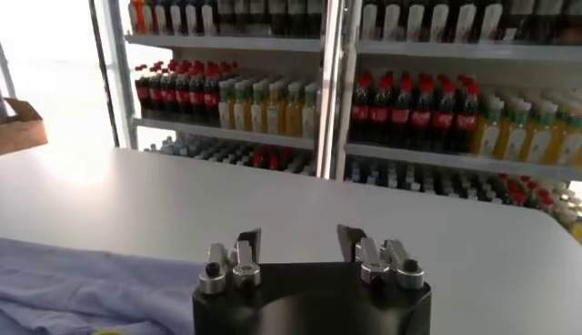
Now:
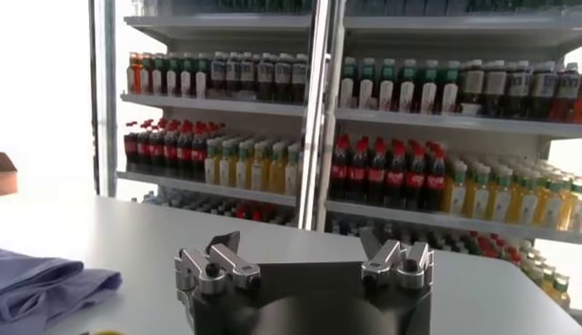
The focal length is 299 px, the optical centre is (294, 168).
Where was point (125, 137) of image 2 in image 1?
[136, 81]
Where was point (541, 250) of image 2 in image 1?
[576, 192]
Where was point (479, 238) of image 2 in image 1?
[509, 181]
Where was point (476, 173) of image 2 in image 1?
[514, 110]
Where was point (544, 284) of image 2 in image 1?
[574, 227]
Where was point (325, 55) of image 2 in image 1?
out of view
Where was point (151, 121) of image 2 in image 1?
[161, 64]
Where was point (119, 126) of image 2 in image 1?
[130, 69]
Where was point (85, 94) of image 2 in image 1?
[92, 36]
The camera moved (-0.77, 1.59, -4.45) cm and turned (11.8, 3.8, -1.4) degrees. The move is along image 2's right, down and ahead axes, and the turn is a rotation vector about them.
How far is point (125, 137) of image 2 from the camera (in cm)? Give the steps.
Same point in image 1: (136, 81)
Lens distortion: small
With the camera's turn undone = (136, 81) rotated by (-11.8, -3.8, 1.4) degrees = (118, 139)
Disparity in x = 118 - 125 = -7 px, too small to triangulate
Depth by eye ≈ 137.4 cm
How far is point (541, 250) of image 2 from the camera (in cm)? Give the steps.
Same point in image 1: (576, 192)
Lens distortion: small
With the camera's turn undone = (576, 192) rotated by (-11.8, -3.8, 1.4) degrees = (549, 259)
Disparity in y = 259 - 250 = 9 px, too small to triangulate
Depth by eye ≈ 115.8 cm
